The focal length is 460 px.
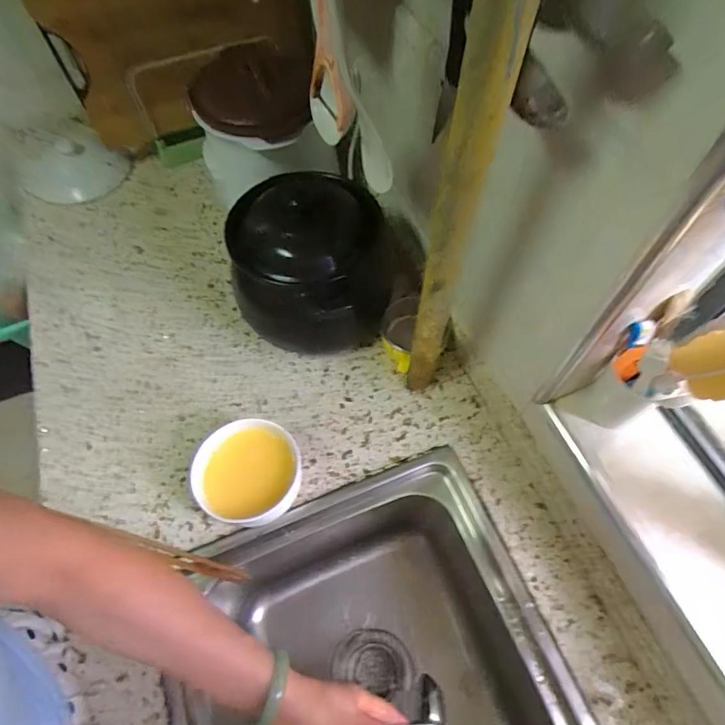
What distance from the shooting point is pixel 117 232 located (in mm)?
809

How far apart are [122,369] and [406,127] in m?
0.51

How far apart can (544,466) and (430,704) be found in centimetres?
28.8

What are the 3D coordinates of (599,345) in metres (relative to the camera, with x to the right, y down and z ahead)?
(0.230, -0.016, 0.444)

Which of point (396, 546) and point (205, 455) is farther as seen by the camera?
point (396, 546)

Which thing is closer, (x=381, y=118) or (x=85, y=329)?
(x=381, y=118)

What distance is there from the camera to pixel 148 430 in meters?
0.63

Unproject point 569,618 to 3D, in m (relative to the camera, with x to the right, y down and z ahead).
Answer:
(0.232, 0.286, 0.509)

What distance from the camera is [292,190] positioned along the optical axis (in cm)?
58.6

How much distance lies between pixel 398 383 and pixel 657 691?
43.8cm

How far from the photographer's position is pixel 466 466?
0.60 meters

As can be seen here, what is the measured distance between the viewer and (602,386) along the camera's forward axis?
0.51m

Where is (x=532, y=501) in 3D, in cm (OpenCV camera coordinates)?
(21.3, 17.5, 57.4)

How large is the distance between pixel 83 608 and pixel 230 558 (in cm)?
21.0

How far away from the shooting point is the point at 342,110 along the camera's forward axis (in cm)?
42.3

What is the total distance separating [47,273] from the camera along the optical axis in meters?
0.77

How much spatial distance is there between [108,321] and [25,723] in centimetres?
51.2

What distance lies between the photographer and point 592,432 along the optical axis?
502 mm

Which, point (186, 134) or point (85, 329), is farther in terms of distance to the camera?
point (186, 134)

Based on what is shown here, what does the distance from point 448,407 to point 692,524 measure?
0.30 m

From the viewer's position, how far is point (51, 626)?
472 mm

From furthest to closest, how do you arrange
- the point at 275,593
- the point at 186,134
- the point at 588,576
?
the point at 186,134, the point at 275,593, the point at 588,576

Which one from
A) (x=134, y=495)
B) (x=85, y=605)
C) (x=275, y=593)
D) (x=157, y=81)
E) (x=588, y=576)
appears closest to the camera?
(x=85, y=605)
